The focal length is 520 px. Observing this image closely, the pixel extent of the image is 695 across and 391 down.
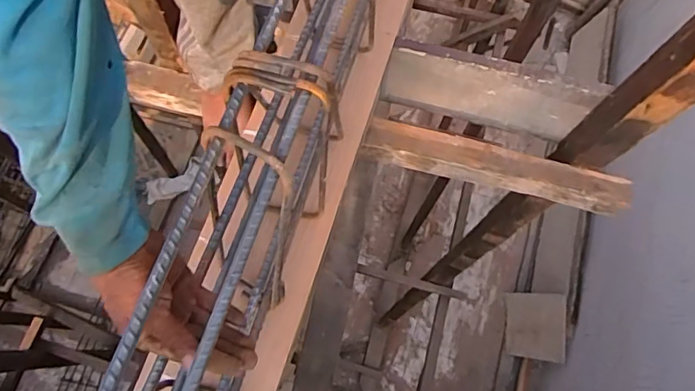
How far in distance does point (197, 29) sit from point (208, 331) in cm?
43.4

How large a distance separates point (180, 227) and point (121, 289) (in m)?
0.064

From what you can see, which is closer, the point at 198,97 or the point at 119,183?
the point at 119,183

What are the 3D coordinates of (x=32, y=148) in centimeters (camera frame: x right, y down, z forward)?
(-20.8, -3.1, 34.0)

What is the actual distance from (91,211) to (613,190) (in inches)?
28.21

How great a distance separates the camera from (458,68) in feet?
2.492

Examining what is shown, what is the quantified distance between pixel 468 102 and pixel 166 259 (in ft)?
1.976

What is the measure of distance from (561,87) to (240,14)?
1.539ft

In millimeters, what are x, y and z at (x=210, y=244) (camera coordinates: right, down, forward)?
(-136, 49, 519)

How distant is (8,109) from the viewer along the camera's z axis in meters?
0.322

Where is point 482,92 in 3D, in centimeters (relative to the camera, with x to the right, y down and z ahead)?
(21.3, -16.2, 82.3)

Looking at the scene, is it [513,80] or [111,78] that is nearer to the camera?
[111,78]

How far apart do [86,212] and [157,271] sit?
6.7cm

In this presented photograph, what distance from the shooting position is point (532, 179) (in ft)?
2.591

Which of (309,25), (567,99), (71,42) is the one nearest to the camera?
(71,42)

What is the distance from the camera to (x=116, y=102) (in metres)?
0.365

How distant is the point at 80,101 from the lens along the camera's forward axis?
1.075ft

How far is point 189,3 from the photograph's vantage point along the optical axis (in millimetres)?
620

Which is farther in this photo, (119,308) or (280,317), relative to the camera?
(280,317)

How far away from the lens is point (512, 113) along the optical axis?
0.848 metres

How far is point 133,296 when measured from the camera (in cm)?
40.0

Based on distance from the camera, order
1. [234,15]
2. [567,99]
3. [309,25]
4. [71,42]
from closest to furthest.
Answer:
[71,42] < [309,25] < [234,15] < [567,99]

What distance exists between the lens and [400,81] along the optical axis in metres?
0.849
